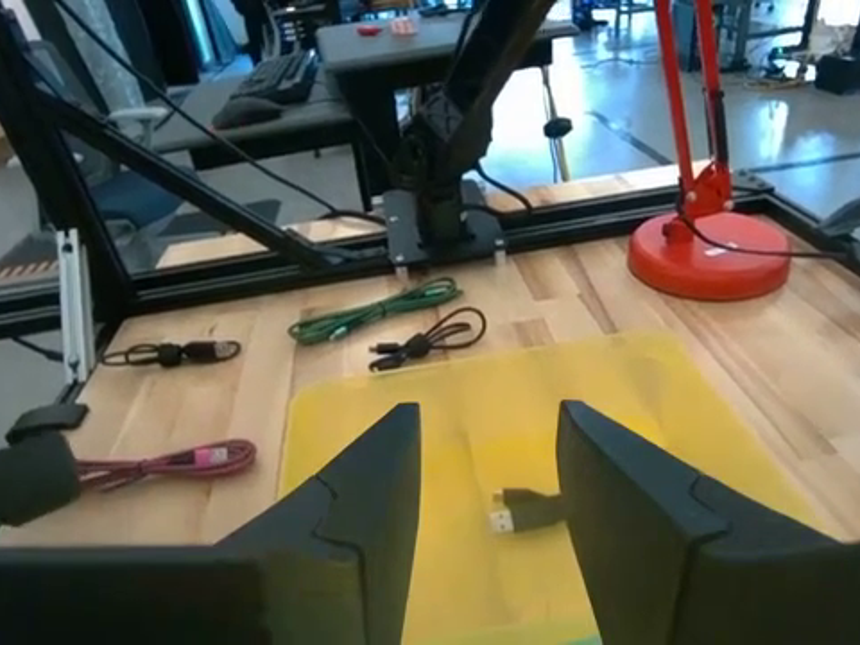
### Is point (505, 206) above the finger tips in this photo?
Yes.

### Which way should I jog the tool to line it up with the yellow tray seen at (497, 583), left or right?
It's right for the yellow tray seen at (497, 583).

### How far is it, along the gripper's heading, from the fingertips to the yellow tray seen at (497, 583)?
Around 15.6 centimeters forward.

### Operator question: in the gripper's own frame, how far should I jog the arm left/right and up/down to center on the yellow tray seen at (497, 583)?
It's 2.2 centimeters right and 19.2 centimeters down.

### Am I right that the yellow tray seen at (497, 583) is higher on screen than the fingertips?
No.

